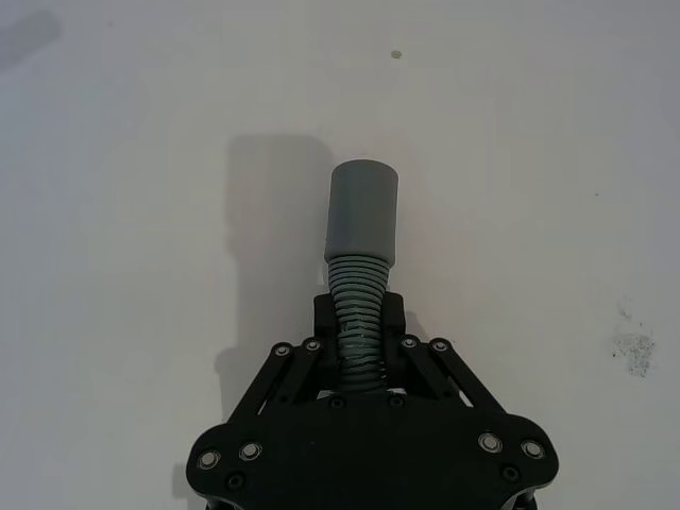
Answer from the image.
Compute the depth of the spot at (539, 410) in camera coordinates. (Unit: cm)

15.3 cm.

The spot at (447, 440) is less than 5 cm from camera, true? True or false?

False.

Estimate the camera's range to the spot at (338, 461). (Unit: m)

The spot at (338, 461) sits about 0.102 m away.

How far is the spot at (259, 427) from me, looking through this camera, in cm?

Roughly 11.3 cm from the viewpoint.

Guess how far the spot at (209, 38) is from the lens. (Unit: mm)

Around 247 mm.

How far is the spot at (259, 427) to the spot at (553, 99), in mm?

Close to 210 mm.

